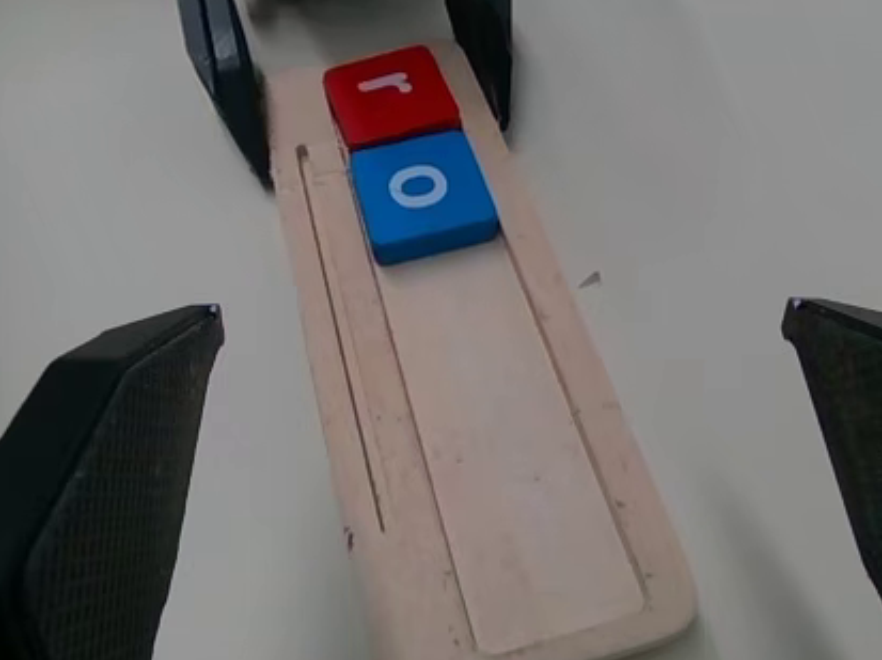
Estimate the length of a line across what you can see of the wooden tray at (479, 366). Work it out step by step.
Physical size ≈ 6.3 cm
Edge pixels: (318, 402), (589, 342)
Size in the image = sqrt((589 - 318)^2 + (402 - 342)^2) = 278 px
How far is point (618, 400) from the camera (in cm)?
18.8
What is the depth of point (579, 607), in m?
0.163
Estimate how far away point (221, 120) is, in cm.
23.9
